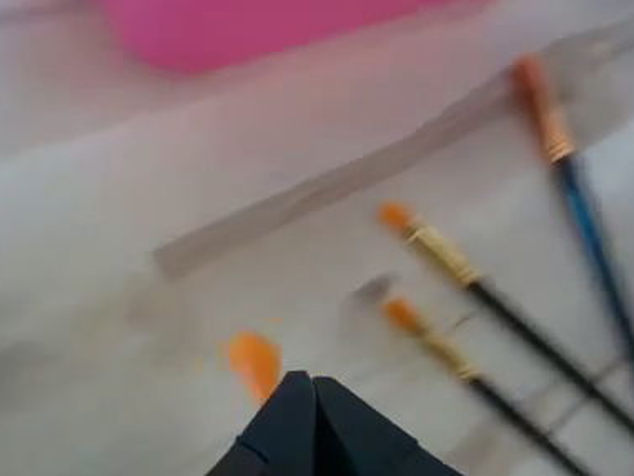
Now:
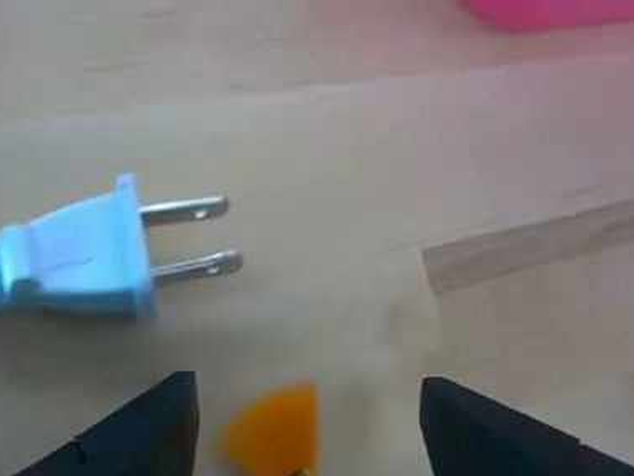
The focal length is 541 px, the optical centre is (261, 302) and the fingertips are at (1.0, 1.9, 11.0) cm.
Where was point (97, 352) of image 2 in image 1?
out of view
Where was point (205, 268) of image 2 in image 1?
out of view
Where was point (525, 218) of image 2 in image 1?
[233, 211]
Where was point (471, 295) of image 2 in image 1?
[202, 275]
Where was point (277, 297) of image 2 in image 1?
[35, 315]
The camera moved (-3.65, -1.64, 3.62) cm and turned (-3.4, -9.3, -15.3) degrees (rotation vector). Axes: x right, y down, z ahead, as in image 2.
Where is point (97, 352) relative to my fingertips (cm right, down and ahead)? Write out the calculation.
In image 1: out of view, so can't triangulate
Depth by eye ≈ 9.9 cm
Right of the camera = (x − centre x) × depth ÷ focal length = (97 − 261) × 9.9 ÷ 541 = -3.0 cm
Down from the camera = (y − centre y) × depth ÷ focal length = (352 − 302) × 9.9 ÷ 541 = 0.9 cm
Offset = (right, down, depth) − fingertips = (-3.0, 0.9, 9.9) − (1.0, 1.9, 11.0) = (-4.0, -1.0, -1.1) cm
Between the fingers? maybe
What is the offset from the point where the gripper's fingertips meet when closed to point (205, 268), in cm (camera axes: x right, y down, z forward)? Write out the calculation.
In image 1: out of view, so can't triangulate
Depth by eye ≈ 10.6 cm
Right of the camera = (x − centre x) × depth ÷ focal length = (205 − 261) × 10.6 ÷ 541 = -1.1 cm
Down from the camera = (y − centre y) × depth ÷ focal length = (268 − 302) × 10.6 ÷ 541 = -0.7 cm
Offset = (right, down, depth) − fingertips = (-1.1, -0.7, 10.6) − (1.0, 1.9, 11.0) = (-2.1, -2.6, -0.4) cm
Between the fingers? no
